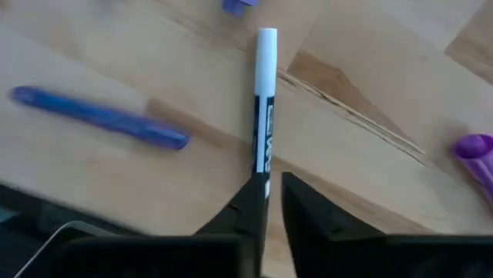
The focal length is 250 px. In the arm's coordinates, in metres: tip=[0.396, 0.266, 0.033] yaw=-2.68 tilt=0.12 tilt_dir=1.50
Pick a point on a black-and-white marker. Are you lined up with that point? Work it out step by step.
Black-and-white marker: pixel (266, 100)
Where the gripper would land: (273, 151)
Offset right in the image ≈ -0.004 m
Offset up in the image ≈ 0.028 m
Image right, in the arm's axes = (cos(yaw), sin(yaw)) = (cos(-2.68), sin(-2.68)) = (-0.895, -0.445)
Image up, in the arm's axes = (-sin(yaw), cos(yaw)) = (0.445, -0.895)
Move = offset right * image right + offset up * image up = -0.004 * (-0.895, -0.445) + 0.028 * (0.445, -0.895) = (0.016, -0.023) m
New position = tip + move = (0.396, 0.266) + (0.016, -0.023) = (0.412, 0.243) m
Distance to move = sqrt(0.016^2 + (-0.023)^2) = 0.028 m
Lined up (within 0.02 m)? 0.028 >= 0.02, so no
